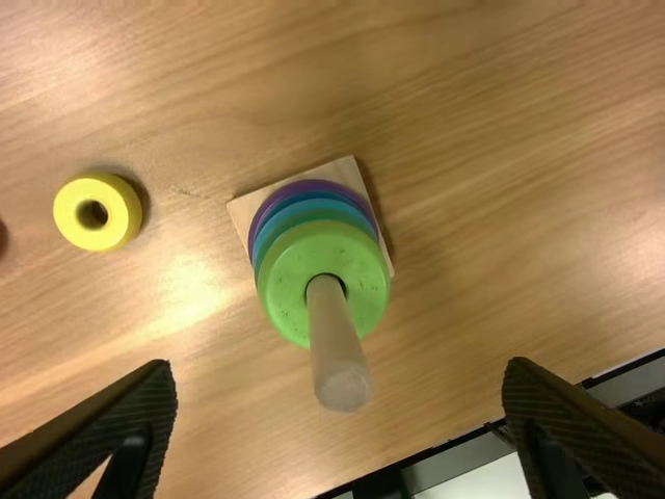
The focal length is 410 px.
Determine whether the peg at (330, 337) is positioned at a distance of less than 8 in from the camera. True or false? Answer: true
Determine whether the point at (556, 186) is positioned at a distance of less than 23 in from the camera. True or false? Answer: true
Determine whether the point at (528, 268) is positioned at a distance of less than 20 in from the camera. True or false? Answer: true
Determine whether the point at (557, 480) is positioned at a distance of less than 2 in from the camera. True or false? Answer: false
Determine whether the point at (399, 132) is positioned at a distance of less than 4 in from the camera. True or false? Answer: false
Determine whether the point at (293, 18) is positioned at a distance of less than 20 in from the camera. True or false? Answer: true
